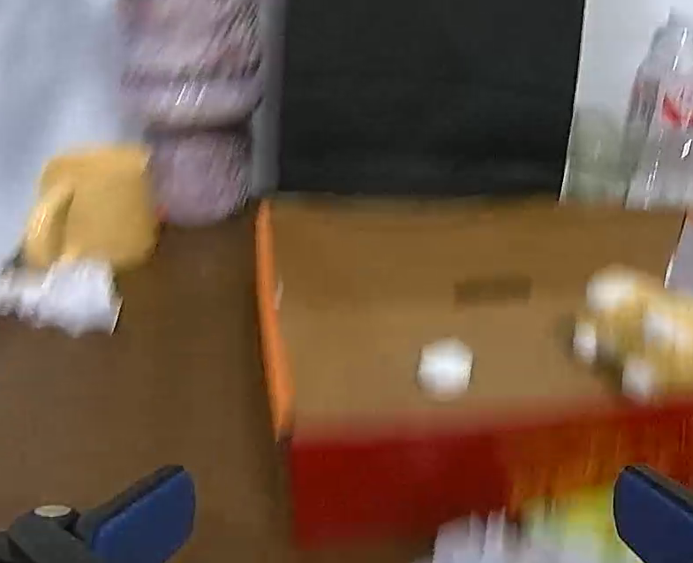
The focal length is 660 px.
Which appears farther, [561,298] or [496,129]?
[496,129]

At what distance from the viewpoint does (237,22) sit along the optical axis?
1.748ft

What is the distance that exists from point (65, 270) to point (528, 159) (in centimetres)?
39.7

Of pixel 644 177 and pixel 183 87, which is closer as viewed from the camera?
pixel 183 87

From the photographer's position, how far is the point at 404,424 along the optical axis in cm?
22.8

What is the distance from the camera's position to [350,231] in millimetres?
440

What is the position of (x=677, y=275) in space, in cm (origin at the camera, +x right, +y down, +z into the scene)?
(26.2, -0.7, 48.0)

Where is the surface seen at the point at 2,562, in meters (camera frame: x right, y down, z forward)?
(-0.051, 0.040, 0.080)

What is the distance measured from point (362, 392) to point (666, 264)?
28.5 centimetres

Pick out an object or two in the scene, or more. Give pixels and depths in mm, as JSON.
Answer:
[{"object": "yellow mug", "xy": [93, 201], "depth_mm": 477}, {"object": "yellow-and-white plush toy", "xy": [664, 335], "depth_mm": 331}, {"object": "black paper bag", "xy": [437, 34], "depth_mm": 526}]

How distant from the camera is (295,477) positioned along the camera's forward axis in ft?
0.759

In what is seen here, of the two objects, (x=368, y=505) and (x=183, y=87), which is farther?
(x=183, y=87)

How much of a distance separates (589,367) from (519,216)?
121 millimetres

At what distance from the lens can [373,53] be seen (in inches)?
20.96

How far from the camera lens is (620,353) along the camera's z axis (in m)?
0.364

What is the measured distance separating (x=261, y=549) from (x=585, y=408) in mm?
146

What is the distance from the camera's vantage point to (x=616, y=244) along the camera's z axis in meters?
0.473

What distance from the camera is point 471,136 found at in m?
0.561
